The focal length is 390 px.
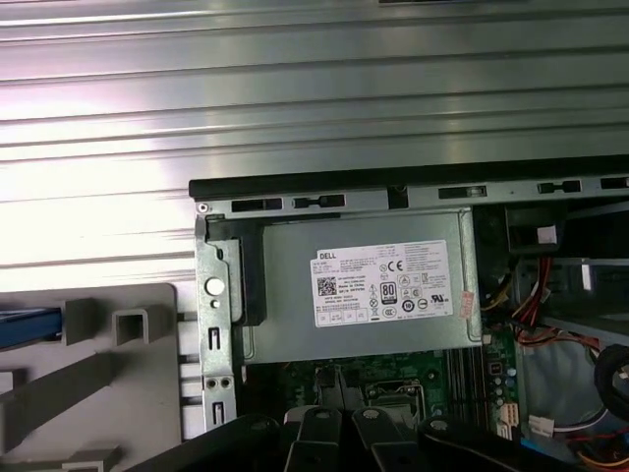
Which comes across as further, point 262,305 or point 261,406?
point 261,406

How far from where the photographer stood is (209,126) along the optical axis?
380mm

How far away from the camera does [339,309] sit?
216 mm

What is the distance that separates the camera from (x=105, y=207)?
37.4 cm

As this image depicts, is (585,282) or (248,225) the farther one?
(585,282)

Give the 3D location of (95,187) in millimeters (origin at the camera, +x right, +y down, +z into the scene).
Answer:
(-212, -52, 375)

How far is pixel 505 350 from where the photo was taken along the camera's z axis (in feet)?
1.171

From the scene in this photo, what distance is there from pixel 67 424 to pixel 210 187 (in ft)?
0.989

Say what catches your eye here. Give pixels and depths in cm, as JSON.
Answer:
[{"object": "grey fixture", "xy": [148, 403], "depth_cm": 35.9}, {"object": "disk", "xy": [28, 327], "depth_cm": 28.9}]

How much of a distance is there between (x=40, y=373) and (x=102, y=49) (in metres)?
0.316

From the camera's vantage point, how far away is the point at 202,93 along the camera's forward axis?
1.250 ft

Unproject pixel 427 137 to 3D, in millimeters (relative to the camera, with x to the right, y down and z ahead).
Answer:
(111, -102, 382)

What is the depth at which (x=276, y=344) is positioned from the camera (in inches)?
8.42

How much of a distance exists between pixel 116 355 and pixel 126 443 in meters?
0.082

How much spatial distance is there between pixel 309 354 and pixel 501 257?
245mm

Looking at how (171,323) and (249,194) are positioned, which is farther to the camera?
(171,323)

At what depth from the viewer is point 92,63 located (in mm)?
381

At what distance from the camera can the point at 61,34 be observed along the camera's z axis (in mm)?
382
